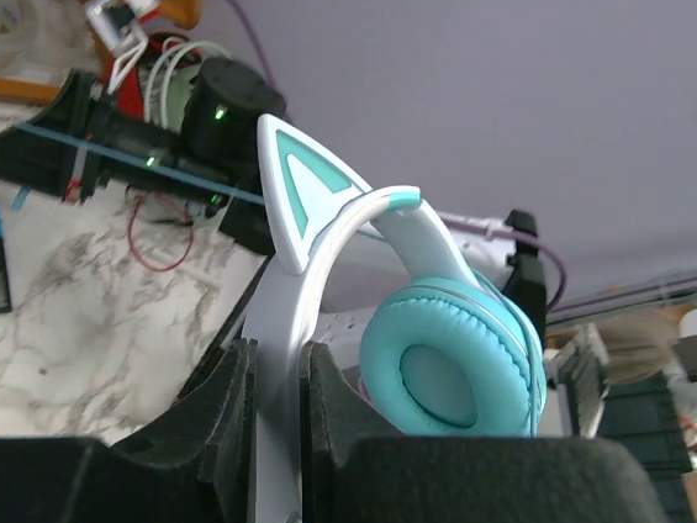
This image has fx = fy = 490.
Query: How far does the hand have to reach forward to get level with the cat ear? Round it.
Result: About 5 cm
